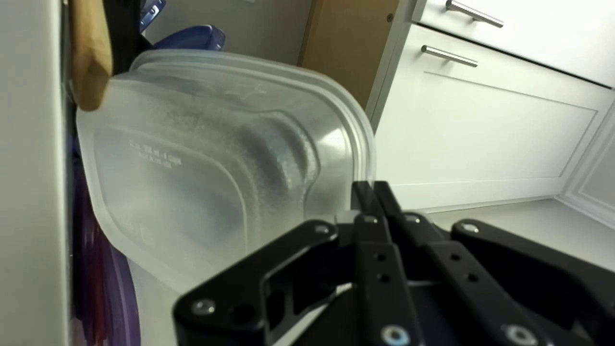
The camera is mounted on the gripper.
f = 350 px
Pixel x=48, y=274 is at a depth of 0.13 meters.
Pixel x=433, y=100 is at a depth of 0.66 meters.
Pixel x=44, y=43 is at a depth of 0.10 meters.
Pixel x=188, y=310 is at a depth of 0.08 meters.
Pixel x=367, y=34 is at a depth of 0.64 meters.
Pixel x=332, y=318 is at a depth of 0.08 meters.
